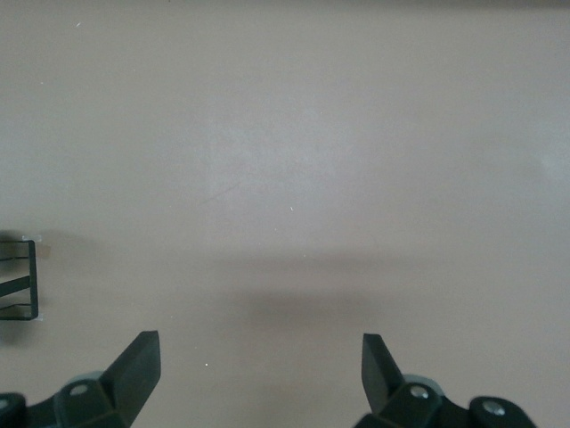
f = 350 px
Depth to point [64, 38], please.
Point [64, 38] sits about 21.5 inches away.
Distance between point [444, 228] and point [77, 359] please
I get 25.7 inches.
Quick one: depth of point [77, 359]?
Looks like 22.8 inches.
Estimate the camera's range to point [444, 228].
Looks like 22.3 inches.
